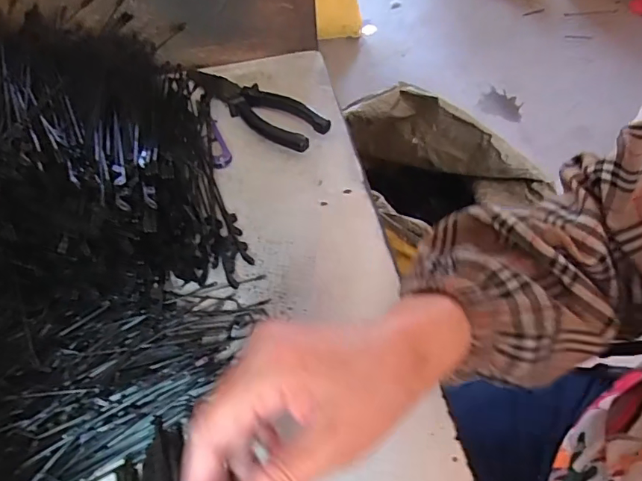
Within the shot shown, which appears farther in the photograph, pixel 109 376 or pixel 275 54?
pixel 275 54

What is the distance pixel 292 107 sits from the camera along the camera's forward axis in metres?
0.471

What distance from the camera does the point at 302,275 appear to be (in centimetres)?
36.8

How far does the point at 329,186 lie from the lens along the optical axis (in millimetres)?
421

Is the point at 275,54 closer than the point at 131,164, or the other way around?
the point at 131,164

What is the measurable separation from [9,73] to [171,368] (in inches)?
11.34

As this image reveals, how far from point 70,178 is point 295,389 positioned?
0.767 feet

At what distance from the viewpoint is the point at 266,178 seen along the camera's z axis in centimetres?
43.6

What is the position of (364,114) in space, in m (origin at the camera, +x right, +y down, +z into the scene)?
(0.069, -0.197, 0.772)

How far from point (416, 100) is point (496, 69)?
109.9 centimetres

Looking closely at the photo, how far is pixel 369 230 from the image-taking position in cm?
38.6

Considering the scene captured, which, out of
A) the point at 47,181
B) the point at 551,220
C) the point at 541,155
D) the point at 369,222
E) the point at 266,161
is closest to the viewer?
the point at 551,220

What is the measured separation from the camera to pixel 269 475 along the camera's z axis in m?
0.218

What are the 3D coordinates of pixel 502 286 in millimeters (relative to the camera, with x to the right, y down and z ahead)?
(95, 24, 258)

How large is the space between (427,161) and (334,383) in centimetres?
69.4

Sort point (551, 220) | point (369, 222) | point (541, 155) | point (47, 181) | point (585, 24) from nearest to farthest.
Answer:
point (551, 220) < point (47, 181) < point (369, 222) < point (541, 155) < point (585, 24)

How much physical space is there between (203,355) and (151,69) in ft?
1.079

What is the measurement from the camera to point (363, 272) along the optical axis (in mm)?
363

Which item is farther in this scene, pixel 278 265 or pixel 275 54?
pixel 275 54

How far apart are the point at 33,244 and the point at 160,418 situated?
0.142 m

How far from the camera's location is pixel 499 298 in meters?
0.258

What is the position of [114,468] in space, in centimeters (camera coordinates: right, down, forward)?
(-12.4, 13.7, 29.6)

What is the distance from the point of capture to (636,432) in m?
0.305
